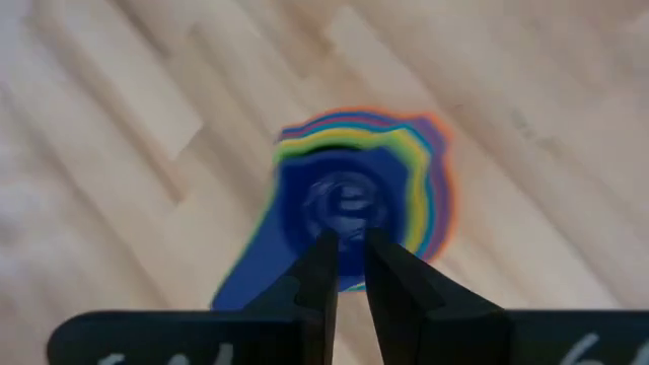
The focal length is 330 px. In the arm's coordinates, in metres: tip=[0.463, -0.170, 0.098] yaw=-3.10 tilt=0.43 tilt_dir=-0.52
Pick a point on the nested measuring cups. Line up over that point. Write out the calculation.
Nested measuring cups: at (350, 204)
Spot straight below the gripper: (370, 223)
Gap right in the image ~ -0.008 m
Gap up in the image ~ 0.007 m
Image right, in the arm's axes = (cos(yaw), sin(yaw)) = (cos(-3.10), sin(-3.10)) = (-0.999, -0.042)
Image up, in the arm's axes = (-sin(yaw), cos(yaw)) = (0.042, -0.999)
Move = gap right * image right + gap up * image up = -0.008 * (-0.999, -0.042) + 0.007 * (0.042, -0.999) = (0.008, -0.007) m
Target = tip + move = (0.463, -0.170) + (0.008, -0.007) = (0.471, -0.177) m
Length of the move = sqrt(0.008**2 + (-0.007)**2) = 0.011 m
Already lined up (within 0.02 m)? 0.011 < 0.02, so yes
